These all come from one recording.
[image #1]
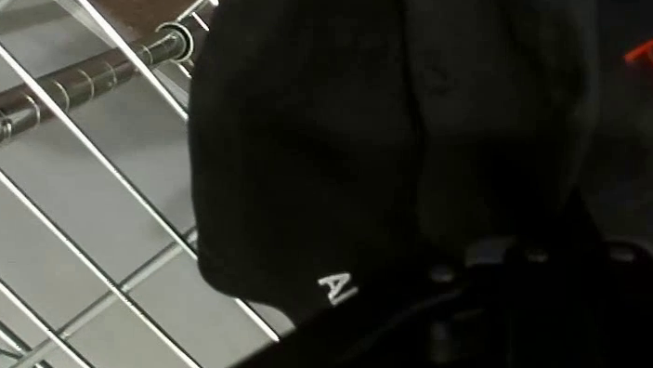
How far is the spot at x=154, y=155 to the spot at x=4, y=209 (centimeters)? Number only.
29.0

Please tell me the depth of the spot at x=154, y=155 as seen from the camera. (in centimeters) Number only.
103.3

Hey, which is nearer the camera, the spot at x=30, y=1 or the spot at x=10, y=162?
spot at x=10, y=162

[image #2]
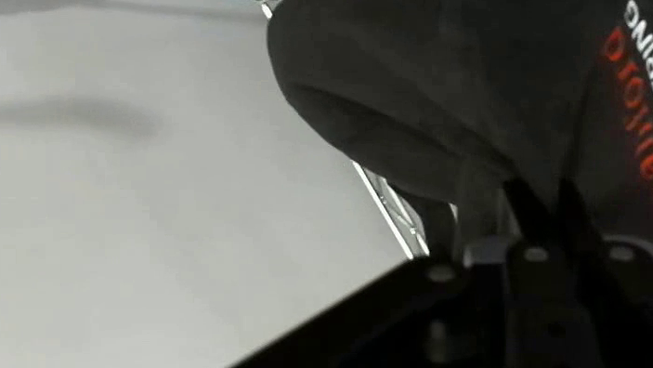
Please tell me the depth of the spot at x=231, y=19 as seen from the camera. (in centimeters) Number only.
97.4

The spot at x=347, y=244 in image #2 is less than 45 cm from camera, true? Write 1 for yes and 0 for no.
0

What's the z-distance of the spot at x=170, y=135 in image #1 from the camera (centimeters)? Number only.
110.1

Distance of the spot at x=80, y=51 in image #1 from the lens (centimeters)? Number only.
110.0

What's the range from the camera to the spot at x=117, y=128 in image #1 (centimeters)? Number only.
102.4

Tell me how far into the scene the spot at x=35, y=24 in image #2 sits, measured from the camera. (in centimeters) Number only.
77.7

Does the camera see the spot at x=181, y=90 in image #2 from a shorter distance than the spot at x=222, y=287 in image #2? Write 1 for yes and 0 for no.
0

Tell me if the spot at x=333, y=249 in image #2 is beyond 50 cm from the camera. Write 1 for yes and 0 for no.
1

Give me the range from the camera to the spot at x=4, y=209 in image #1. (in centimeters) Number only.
76.4

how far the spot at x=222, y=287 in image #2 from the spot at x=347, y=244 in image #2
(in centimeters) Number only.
18.9

